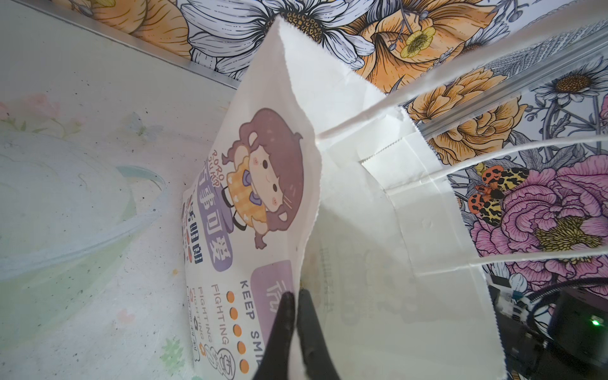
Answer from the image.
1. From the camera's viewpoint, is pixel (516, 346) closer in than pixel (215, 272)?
no
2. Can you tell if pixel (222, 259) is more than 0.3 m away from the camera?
no
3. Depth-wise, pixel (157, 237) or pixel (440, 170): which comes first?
pixel (440, 170)
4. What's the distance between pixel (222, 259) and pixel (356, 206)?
0.149 m
